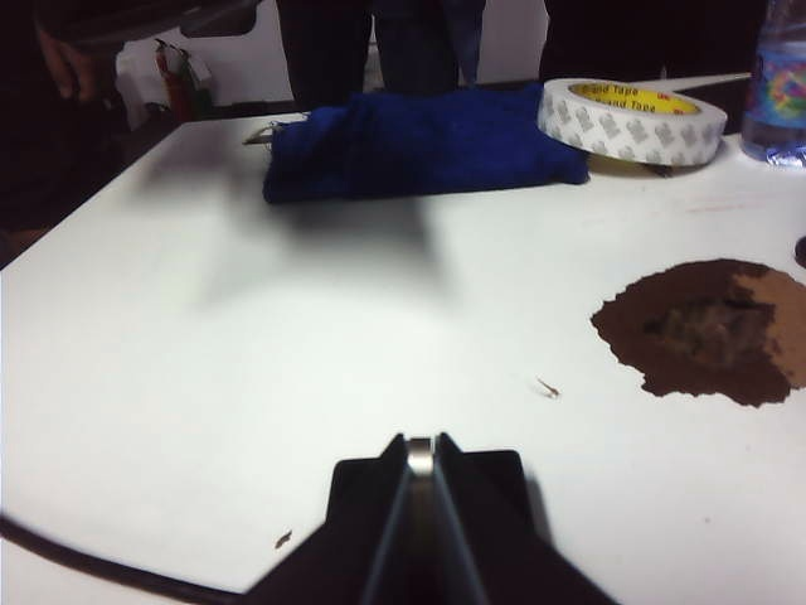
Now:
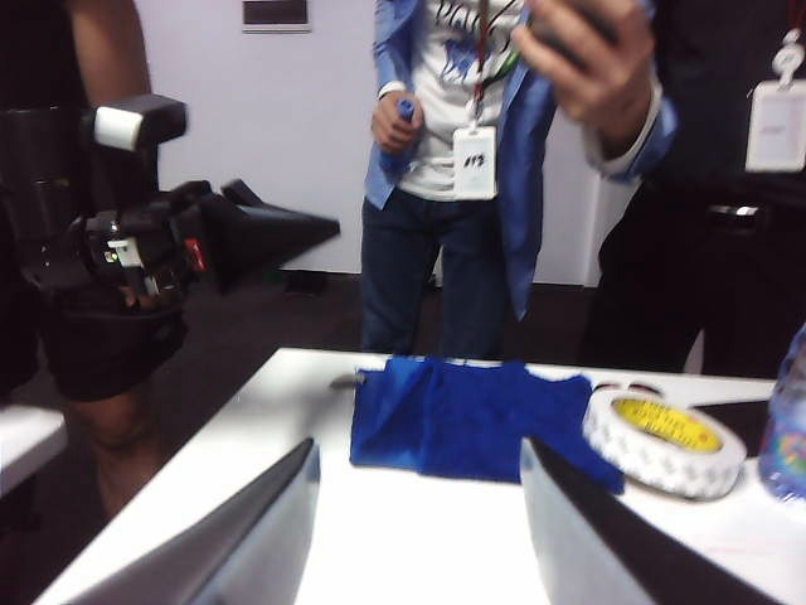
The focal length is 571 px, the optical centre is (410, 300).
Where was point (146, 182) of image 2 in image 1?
moved
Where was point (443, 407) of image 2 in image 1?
[373, 134]
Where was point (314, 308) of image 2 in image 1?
hidden
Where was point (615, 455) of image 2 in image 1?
[575, 134]
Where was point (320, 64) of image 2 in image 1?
out of view
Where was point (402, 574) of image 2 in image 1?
[328, 287]
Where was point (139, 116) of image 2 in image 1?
out of view
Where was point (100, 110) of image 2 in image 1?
out of view
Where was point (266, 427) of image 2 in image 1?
[167, 192]
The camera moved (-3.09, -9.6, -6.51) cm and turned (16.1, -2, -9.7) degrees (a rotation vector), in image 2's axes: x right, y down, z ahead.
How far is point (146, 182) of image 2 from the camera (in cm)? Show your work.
Same point in image 1: it moved, so can't triangulate
Depth ≈ 34.3 cm
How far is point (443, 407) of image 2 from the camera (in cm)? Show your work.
Same point in image 1: (373, 134)
Lens distortion: small
With the camera's turn undone = (373, 134) rotated by (-16.1, 2, 9.7) degrees = (408, 296)
Parallax in y = 296 - 407 = -111 px
Pixels from centre = 296 - 300 = -4 px
Depth = (focal length × move down - pixels from centre × move ahead) / parallax = (571 × (-9.6) - (-4) × (-6.51)) / (-111) = (-5481.6 - 26.04) / (-111) = -5507.64 / (-111) = 49.6 cm
